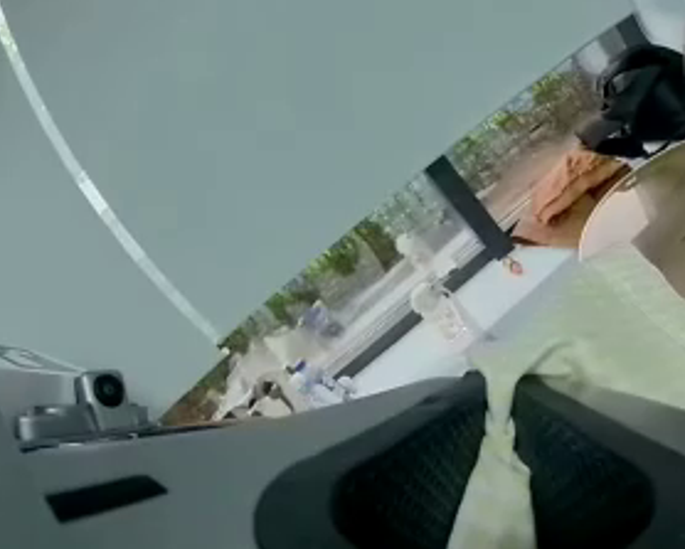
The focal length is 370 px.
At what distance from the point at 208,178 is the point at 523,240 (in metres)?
0.955

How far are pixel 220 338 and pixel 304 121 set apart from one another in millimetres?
698

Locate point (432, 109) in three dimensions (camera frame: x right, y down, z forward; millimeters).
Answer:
(232, -464, 964)

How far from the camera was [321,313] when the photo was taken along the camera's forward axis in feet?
5.157

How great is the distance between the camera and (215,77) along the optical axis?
985mm

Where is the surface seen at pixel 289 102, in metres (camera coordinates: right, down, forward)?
(-0.167, -0.458, 0.992)

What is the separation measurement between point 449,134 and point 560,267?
1.635 ft

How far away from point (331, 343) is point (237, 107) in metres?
0.938

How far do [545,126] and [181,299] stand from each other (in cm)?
142.2

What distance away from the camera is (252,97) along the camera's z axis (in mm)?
996

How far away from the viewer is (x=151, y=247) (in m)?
1.157

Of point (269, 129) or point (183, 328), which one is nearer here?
point (269, 129)

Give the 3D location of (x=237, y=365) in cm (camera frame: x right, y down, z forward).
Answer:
(-45.8, 39.3, 172.6)

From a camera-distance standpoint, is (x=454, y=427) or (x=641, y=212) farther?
(x=641, y=212)

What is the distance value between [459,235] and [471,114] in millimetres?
503

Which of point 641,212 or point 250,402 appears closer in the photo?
point 641,212

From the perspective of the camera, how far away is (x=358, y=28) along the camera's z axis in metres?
0.908

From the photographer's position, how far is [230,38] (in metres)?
0.946

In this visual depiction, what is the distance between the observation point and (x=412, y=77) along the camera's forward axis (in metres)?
0.939

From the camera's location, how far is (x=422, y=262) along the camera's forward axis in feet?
4.740

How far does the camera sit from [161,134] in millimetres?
1048
